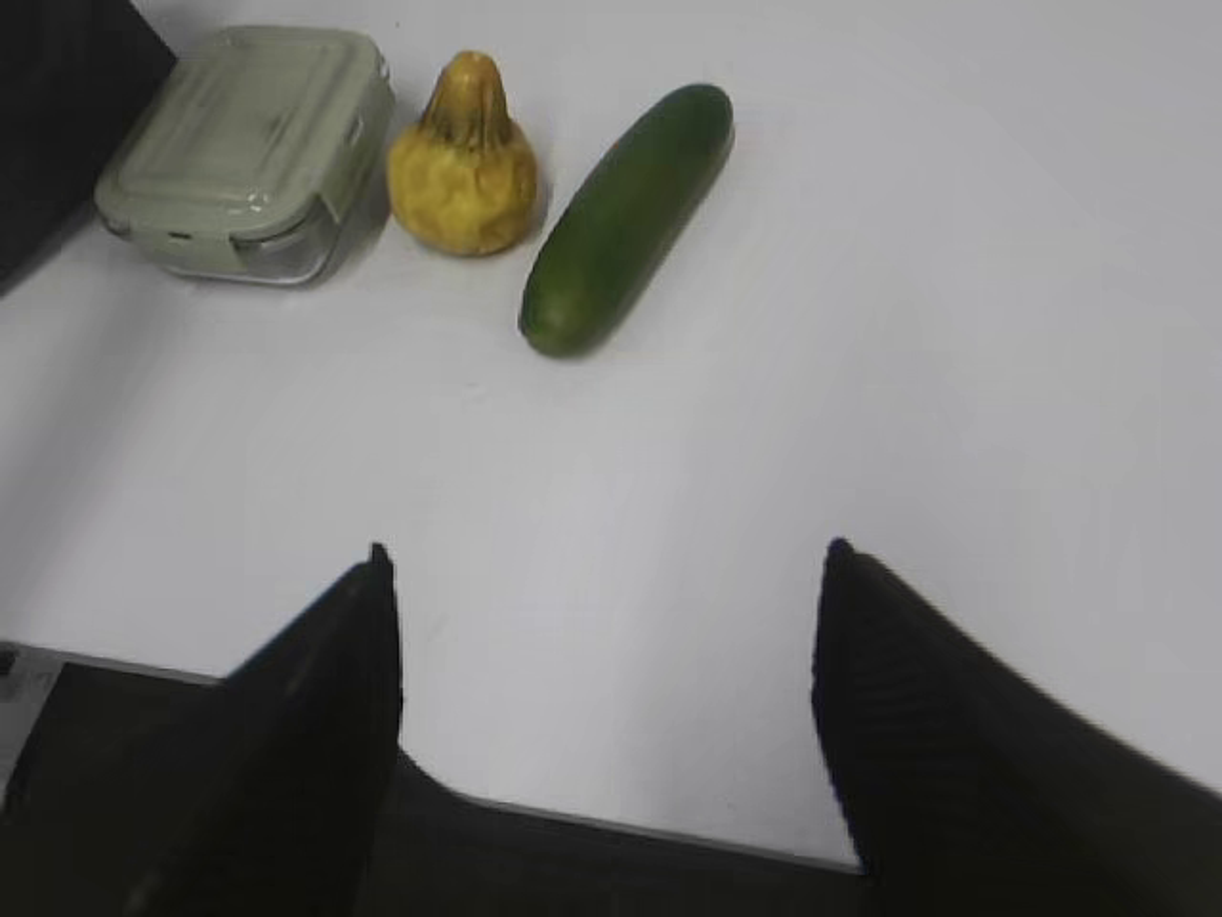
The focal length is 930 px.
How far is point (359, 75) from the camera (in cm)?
44.3
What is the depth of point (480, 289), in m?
0.442
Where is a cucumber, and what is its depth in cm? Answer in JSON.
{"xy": [621, 220], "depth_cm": 41.0}
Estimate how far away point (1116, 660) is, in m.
0.329
